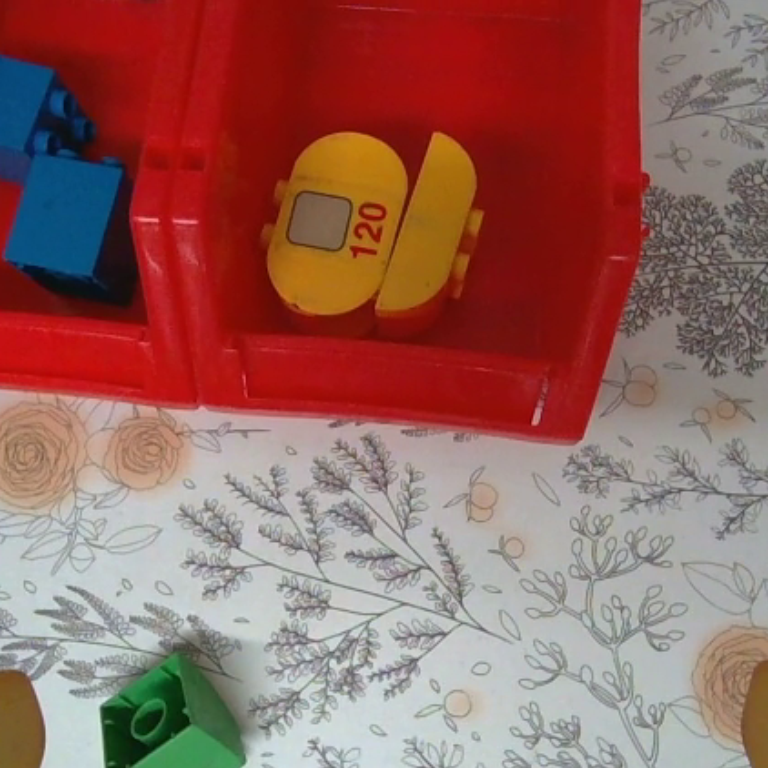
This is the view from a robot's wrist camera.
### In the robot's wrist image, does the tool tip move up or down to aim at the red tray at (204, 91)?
up

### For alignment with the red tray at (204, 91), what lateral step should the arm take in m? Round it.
0.05 meters to the left

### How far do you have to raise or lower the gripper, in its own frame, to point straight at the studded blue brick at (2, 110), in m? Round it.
0.07 meters up

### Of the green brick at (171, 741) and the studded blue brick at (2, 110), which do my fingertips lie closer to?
the green brick

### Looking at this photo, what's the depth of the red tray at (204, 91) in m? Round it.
0.19 meters

